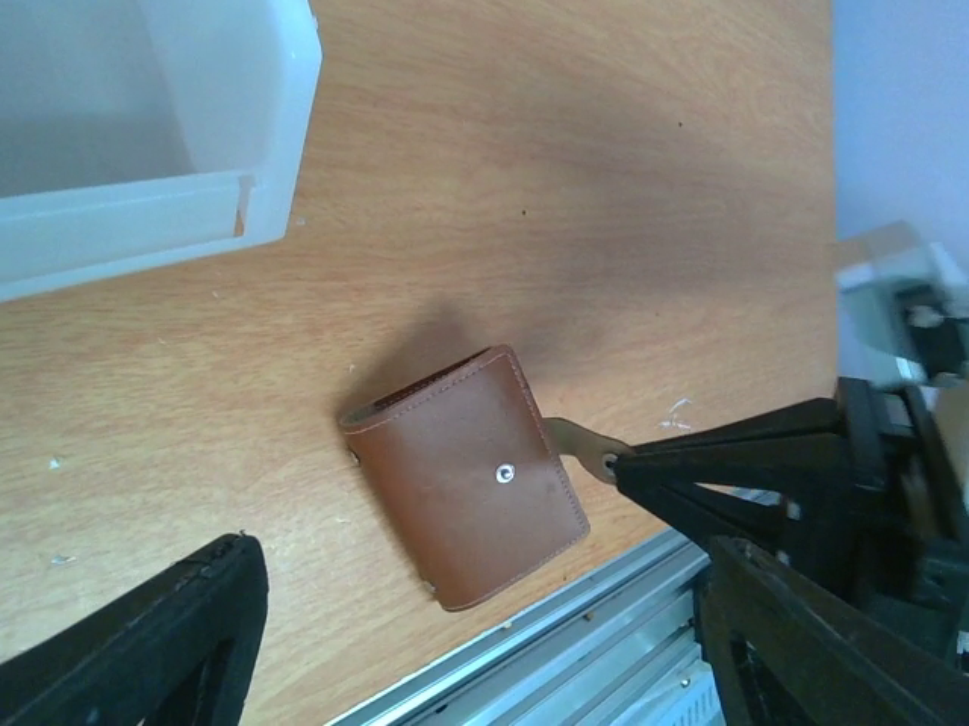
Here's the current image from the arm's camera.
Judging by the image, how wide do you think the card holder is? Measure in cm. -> 7.5
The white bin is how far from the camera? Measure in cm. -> 19.1
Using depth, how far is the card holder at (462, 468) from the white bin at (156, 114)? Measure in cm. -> 16.6
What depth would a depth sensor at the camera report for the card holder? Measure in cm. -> 24.2
